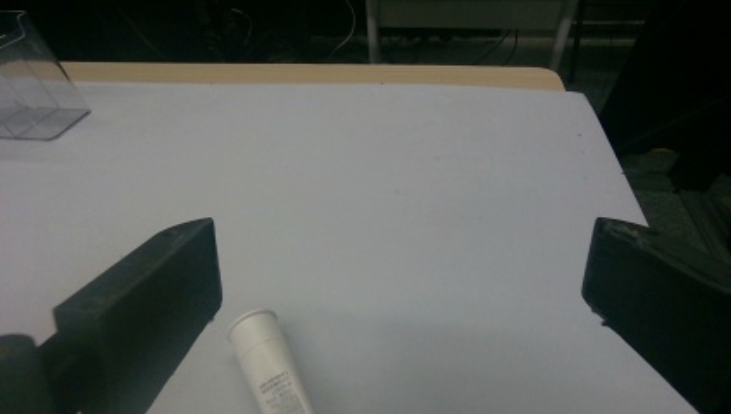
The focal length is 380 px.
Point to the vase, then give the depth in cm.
There isn't a vase in this view.

Give me the depth of the tube.
The distance between the camera and the tube comes out to 17.1 cm.

Point (335, 232) — depth?
From where the picture was taken, point (335, 232) is about 25.6 cm away.

